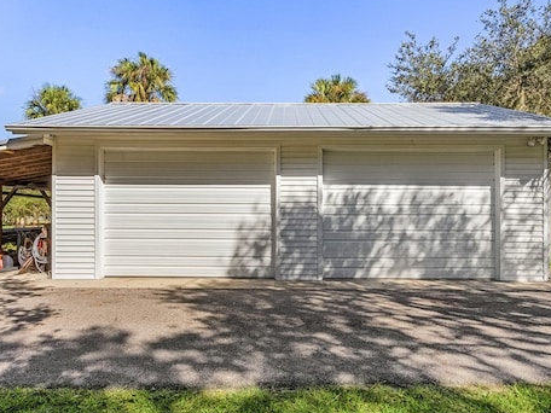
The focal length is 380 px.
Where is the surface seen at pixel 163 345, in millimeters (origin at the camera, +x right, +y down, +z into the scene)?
(-1054, 1321, 3549)

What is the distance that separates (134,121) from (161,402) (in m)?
5.83

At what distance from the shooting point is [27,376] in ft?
9.50

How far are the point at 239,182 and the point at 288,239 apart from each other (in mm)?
1441

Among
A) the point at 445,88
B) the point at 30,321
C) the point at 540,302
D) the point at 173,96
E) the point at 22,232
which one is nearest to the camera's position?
the point at 30,321

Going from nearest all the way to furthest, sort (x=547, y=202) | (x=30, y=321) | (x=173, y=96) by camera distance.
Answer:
(x=30, y=321), (x=547, y=202), (x=173, y=96)

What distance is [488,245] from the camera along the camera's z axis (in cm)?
706

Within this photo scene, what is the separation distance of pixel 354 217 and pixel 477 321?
3198mm

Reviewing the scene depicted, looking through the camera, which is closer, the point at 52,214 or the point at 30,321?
the point at 30,321

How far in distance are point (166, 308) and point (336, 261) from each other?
3.39 m

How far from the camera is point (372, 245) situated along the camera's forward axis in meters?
7.14

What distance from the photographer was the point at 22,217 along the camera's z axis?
71.6ft

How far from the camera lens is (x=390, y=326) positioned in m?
4.16

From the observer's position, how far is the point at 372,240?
7143 mm

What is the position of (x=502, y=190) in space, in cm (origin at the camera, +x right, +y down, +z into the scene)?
(424, -30, 697)

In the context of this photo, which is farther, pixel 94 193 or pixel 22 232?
pixel 22 232

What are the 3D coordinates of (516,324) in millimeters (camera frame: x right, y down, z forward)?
(2748, 1342, 4189)

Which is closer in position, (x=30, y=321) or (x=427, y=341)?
(x=427, y=341)

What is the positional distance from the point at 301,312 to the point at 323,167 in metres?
3.22

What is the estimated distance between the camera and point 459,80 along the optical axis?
45.9 feet

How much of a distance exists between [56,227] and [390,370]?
654cm

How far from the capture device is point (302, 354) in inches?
131

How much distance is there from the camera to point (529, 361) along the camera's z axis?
3084mm
